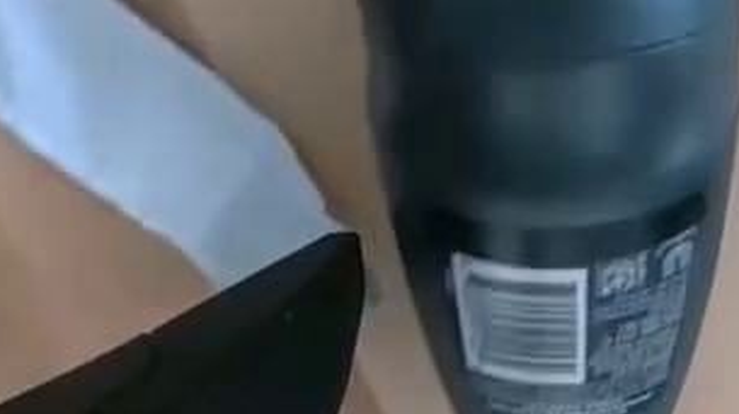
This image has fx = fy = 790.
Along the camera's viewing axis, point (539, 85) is 7.4 centimeters out.
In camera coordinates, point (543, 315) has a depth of 8.8 centimeters.
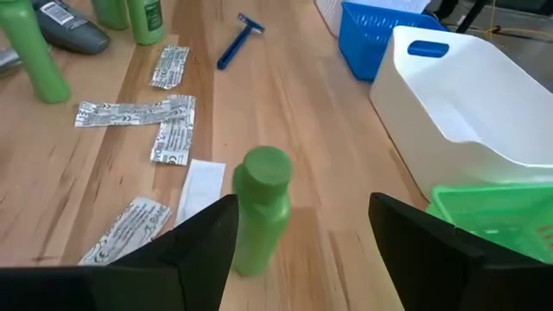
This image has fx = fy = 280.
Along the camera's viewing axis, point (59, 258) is 16.9 centimeters out.
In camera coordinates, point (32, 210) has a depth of 18.4 centimeters.
